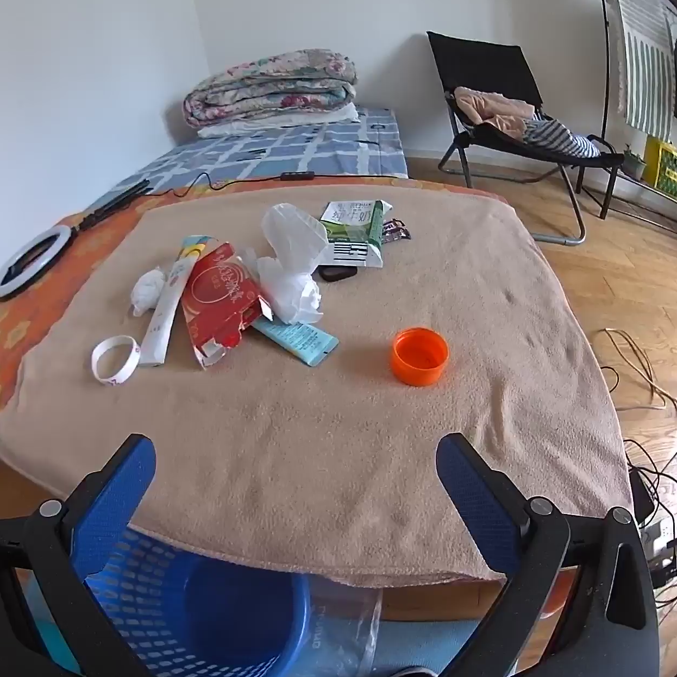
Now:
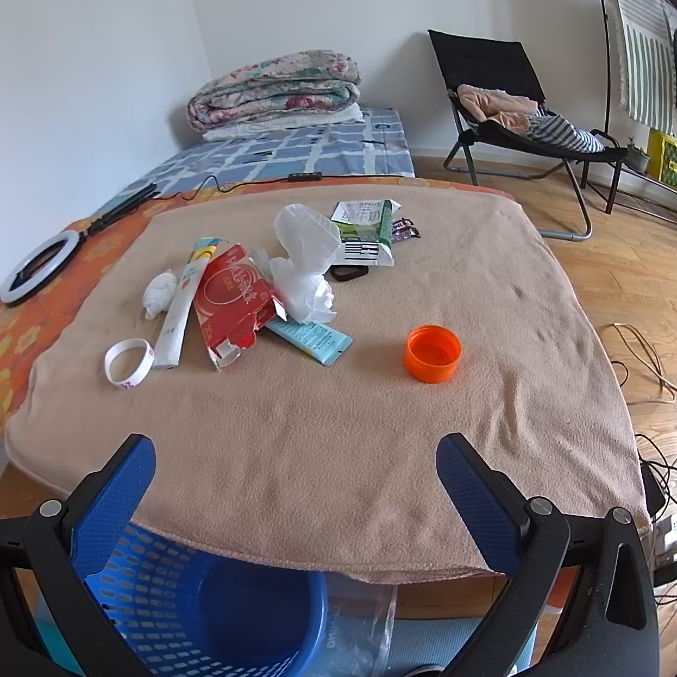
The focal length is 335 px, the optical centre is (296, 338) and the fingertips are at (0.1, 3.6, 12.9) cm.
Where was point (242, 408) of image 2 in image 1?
[226, 408]
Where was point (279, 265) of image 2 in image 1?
[266, 264]
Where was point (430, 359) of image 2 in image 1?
[416, 362]
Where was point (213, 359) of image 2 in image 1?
[198, 358]
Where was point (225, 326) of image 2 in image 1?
[211, 325]
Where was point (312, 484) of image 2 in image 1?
[294, 486]
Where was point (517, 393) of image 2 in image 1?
[504, 397]
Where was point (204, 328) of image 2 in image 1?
[190, 326]
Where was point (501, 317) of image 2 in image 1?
[490, 321]
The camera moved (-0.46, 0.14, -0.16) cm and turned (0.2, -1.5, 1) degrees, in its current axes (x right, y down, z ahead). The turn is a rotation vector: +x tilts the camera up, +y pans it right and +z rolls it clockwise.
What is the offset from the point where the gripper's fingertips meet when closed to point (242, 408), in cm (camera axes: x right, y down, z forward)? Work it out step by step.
Match in image 1: (226, 408)
Lens distortion: small
Without the rotation = (226, 408) rotated by (-0.2, 1.5, -1) degrees = (236, 410)
Parallax in x = 236 - 242 = -6 px, too small to triangulate
Estimated depth: about 26.9 cm
Right of the camera = (x - centre x) * depth / focal length = (242 - 296) * 26.9 / 335 = -4.3 cm
Down from the camera = (y - centre y) * depth / focal length = (408 - 338) * 26.9 / 335 = 5.6 cm
Offset = (right, down, depth) - fingertips = (-4.3, 5.6, 26.9) - (0.1, 3.6, 12.9) = (-4.4, 2.0, 14.0) cm
Between the fingers? no
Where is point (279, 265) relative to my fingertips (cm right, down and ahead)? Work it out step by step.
Match in image 1: (266, 264)
Lens distortion: small
Without the rotation = (266, 264) rotated by (-0.2, 1.5, -1) degrees = (274, 266)
Parallax in x = 274 - 279 = -5 px, too small to triangulate
Estimated depth: about 30.1 cm
Right of the camera: about -1.6 cm
Down from the camera: about -6.7 cm
Offset = (right, down, depth) - fingertips = (-1.6, -6.7, 30.1) - (0.1, 3.6, 12.9) = (-1.7, -10.3, 17.2) cm
Between the fingers? no
